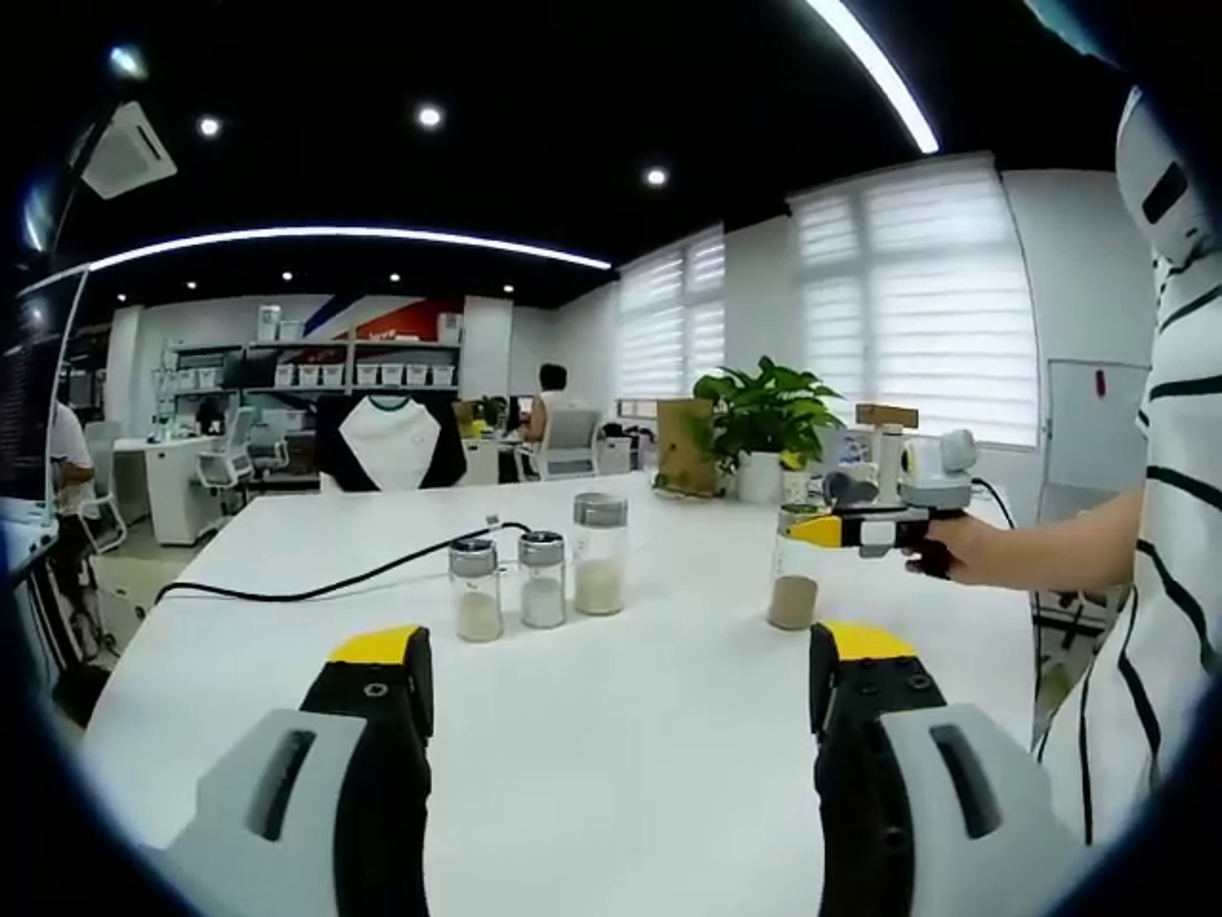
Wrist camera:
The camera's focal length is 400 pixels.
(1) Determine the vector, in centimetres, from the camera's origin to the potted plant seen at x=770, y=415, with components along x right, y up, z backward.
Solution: (33.6, 8.7, -87.9)
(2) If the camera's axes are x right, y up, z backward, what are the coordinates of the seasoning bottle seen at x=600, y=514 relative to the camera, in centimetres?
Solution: (-2.3, -5.9, -38.3)
